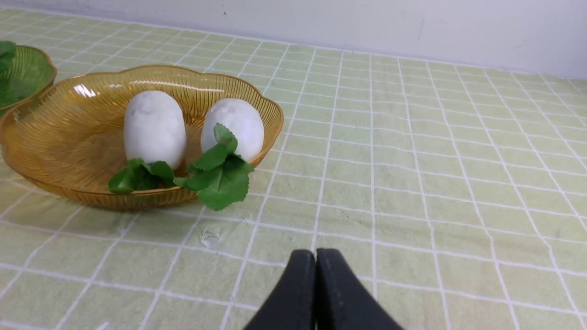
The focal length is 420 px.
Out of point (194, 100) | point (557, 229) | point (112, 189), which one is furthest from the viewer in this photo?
point (194, 100)

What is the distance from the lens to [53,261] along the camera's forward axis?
0.961 ft

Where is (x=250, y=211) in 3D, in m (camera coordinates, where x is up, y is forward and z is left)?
(-0.034, 0.354, 0.044)

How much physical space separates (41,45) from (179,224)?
488 millimetres

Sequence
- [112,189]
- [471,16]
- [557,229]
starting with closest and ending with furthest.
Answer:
[112,189] → [557,229] → [471,16]

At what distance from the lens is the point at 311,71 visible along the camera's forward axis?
639 mm

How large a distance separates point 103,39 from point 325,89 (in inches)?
15.04

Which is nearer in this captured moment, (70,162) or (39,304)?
(39,304)

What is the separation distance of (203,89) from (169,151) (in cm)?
15.0

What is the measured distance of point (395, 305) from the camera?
0.943 ft

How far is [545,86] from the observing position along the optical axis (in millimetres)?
668

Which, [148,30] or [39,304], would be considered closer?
[39,304]

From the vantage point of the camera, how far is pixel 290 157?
17.01 inches

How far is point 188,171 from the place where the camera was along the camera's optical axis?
1.048 feet

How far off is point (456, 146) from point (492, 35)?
0.33 meters

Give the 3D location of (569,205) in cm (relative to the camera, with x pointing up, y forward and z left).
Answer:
(-3.1, 40.1, -25.6)

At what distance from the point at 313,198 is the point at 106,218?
0.569ft

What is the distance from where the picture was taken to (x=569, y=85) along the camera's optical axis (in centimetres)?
68.6

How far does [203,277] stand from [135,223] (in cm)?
8.1

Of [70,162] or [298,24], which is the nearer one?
[70,162]

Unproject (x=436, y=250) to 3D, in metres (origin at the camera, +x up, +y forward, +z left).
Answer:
(-0.063, 0.335, -0.107)

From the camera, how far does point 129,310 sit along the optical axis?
0.27 meters

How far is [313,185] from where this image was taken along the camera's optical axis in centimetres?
39.6
